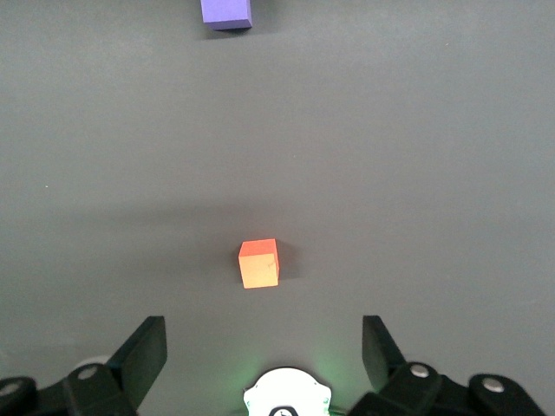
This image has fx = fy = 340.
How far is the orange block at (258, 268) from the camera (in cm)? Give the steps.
Actual span: about 8.3 cm
Opposite edges: (256, 240), (261, 287)
Span in pixels = sqrt((261 - 256)^2 + (287 - 240)^2) = 47 px
Distance from the camera = focal length * actual span / span in pixels = 340 * 8.3 / 47 = 60.0 cm
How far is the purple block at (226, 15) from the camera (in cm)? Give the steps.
Actual span: about 6.2 cm
Opposite edges: (203, 15), (250, 15)
Span in pixels = 250 - 203 = 47 px
Distance from the camera = focal length * actual span / span in pixels = 340 * 6.2 / 47 = 44.9 cm
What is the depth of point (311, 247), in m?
0.617
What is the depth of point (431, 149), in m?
0.554
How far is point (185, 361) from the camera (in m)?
0.711
